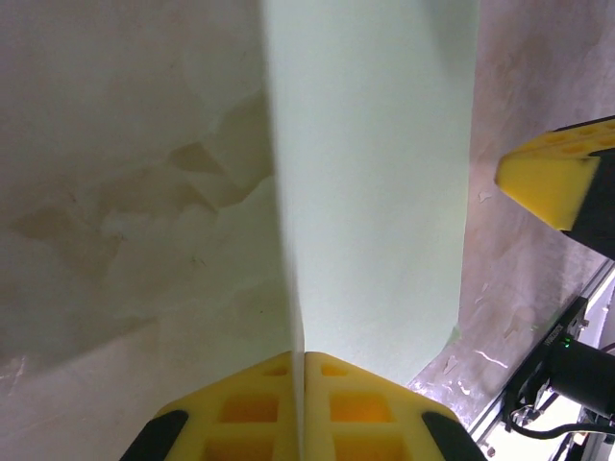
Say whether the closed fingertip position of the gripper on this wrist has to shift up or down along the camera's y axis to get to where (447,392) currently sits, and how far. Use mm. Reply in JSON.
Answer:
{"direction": "down", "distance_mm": 77}

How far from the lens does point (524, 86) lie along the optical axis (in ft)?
0.694

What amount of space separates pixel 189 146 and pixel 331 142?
5.1 centimetres

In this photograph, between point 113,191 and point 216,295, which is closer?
point 113,191

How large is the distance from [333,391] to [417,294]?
0.137 m

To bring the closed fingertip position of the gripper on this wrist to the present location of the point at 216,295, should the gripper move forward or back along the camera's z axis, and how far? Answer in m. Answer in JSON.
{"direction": "forward", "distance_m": 0.021}

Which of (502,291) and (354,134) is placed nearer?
(354,134)

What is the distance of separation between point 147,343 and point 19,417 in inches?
1.24

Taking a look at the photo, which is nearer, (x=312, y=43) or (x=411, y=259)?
(x=312, y=43)

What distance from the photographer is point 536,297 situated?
343 millimetres

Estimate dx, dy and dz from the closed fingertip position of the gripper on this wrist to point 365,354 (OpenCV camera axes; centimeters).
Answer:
(3.0, 2.3, 8.6)

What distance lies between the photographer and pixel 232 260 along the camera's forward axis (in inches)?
4.54

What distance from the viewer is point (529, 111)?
22.6cm

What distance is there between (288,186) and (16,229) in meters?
0.072

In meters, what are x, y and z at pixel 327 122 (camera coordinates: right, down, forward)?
(0.009, -0.037, 0.125)

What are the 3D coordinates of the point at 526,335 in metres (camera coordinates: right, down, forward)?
(0.214, 0.097, 0.356)

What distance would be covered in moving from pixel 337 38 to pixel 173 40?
54 mm

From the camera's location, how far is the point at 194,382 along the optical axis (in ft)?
0.390

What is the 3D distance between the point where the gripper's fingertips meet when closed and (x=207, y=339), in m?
0.038

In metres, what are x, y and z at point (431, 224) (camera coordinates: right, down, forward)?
(0.065, -0.005, 0.186)

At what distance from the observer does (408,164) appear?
0.527ft

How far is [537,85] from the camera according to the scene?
223 mm

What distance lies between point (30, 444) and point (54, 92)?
0.083 m

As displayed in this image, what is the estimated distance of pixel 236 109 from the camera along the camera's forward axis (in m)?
0.103

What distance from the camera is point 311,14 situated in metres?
0.110

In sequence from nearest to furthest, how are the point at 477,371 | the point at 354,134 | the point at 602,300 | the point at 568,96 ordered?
the point at 354,134, the point at 568,96, the point at 477,371, the point at 602,300

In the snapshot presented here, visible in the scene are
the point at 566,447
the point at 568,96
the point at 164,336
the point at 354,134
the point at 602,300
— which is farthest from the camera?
the point at 566,447
